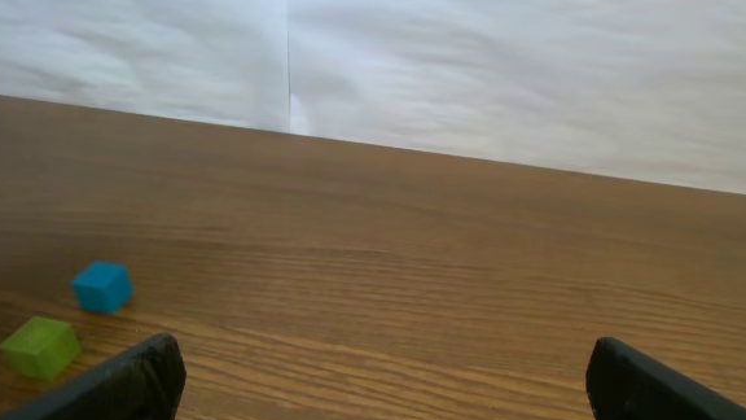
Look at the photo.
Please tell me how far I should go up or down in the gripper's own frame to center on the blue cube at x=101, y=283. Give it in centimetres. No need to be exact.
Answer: Move 11 cm down.
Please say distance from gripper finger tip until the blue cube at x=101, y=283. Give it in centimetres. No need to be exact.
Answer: Around 30 cm, I'd say.
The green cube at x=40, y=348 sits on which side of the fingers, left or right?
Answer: The green cube at x=40, y=348? left.
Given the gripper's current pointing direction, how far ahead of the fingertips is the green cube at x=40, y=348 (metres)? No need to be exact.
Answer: 0.11 m forward.
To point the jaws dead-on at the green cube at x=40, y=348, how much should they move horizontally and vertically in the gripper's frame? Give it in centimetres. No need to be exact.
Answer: You'd move 21 cm left and 11 cm down.
